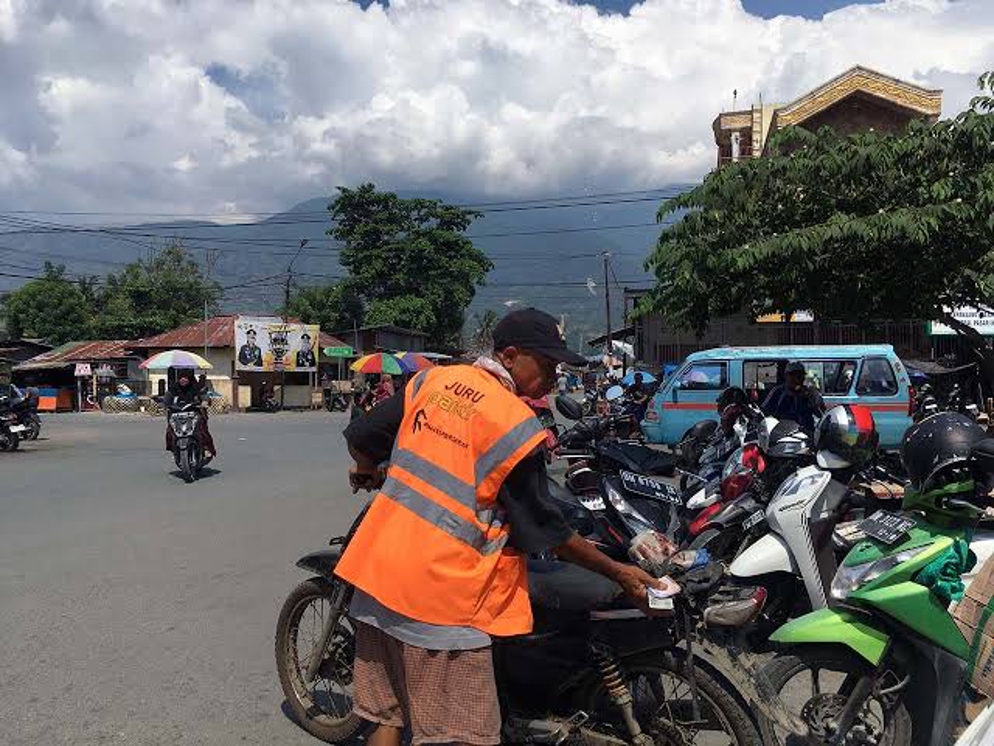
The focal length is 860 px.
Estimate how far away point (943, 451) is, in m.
3.178
